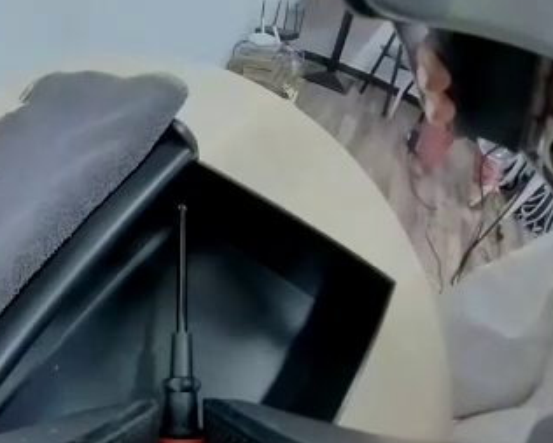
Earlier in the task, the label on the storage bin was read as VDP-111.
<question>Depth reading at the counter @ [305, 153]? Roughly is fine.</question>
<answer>0.27 metres</answer>
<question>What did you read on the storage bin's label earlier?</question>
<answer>VDP-111</answer>
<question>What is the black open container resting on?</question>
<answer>It is resting on a pale, rounded tabletop.</answer>
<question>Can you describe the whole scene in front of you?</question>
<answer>I see a black open container on a pale, rounded tabletop, with a grey cloth over one side and a thin tool with a metal shaft between my gripper's jaws. Beyond the table there is a wood-look floor with cables, dark furniture legs and a clear container near the wall. Part of someone's hand shows at the upper right.</answer>
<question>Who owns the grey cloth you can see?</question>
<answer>I can't tell from the photo who owns it.</answer>
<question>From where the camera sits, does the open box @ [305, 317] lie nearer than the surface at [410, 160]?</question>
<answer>Yes</answer>
